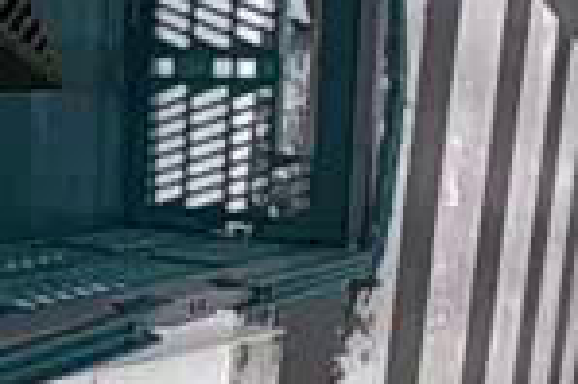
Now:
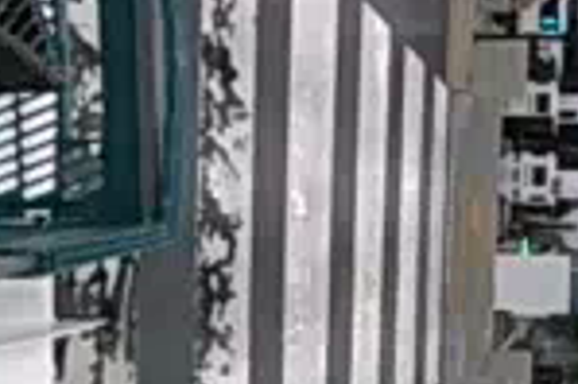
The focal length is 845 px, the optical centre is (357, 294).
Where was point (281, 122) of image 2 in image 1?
[441, 108]
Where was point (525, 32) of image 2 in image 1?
out of view
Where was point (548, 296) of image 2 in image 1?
out of view
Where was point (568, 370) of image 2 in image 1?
out of view
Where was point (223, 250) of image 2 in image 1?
hidden
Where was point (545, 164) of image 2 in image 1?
out of view
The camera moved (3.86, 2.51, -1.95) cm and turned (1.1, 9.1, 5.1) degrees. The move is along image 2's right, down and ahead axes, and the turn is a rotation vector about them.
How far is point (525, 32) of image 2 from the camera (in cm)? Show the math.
In image 1: out of view, so can't triangulate
Depth ≈ 644.4 cm
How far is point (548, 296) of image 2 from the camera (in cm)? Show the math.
In image 1: out of view, so can't triangulate
Depth ≈ 890.2 cm
